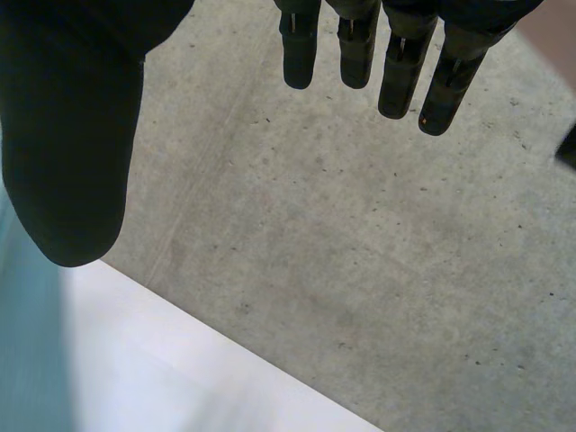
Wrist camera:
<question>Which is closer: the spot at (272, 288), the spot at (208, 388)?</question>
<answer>spot at (208, 388)</answer>
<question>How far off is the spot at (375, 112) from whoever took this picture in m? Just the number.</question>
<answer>0.661</answer>
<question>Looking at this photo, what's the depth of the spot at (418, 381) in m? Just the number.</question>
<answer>0.675</answer>
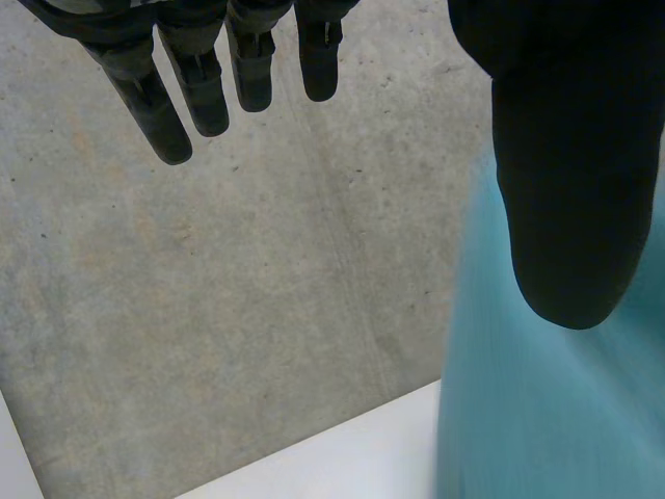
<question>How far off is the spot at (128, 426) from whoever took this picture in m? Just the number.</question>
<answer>0.655</answer>
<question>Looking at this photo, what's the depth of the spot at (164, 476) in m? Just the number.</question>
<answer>0.669</answer>
